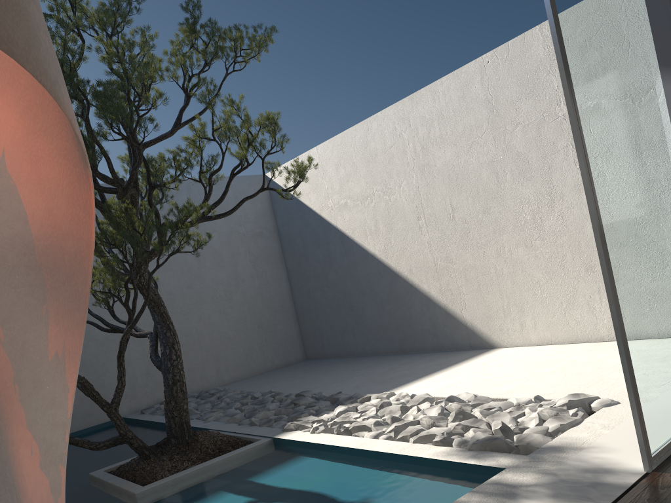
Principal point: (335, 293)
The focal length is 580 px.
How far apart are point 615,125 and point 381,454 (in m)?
2.03

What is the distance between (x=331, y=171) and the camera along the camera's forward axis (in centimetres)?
727

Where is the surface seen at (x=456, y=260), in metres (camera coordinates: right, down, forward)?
(1.26, -0.34, 6.02)

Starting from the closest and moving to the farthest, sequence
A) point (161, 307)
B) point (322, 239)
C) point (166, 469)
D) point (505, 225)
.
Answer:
1. point (166, 469)
2. point (161, 307)
3. point (505, 225)
4. point (322, 239)

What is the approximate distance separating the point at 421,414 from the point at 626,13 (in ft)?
8.07

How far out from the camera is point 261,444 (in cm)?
409

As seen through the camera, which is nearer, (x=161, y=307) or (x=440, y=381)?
(x=161, y=307)

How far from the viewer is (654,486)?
210cm

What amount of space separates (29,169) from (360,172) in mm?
6720

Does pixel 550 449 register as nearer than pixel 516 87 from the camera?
Yes

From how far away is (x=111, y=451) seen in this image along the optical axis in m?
5.14

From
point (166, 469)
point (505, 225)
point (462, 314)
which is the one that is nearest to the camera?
point (166, 469)

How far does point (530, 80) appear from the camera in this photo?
16.6 feet

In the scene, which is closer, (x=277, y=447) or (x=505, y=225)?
(x=277, y=447)

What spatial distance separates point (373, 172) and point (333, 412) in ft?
10.7

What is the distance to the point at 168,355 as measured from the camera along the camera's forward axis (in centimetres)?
411

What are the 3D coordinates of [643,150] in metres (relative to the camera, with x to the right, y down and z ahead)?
(1.37, -0.64, 2.58)

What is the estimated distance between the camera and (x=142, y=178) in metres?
4.59

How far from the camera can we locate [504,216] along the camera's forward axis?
18.0 ft

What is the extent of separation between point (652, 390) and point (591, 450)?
0.41m

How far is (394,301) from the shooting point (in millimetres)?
6819

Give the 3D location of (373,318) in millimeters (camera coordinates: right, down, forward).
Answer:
(473, 310, 7154)

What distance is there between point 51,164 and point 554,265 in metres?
5.33
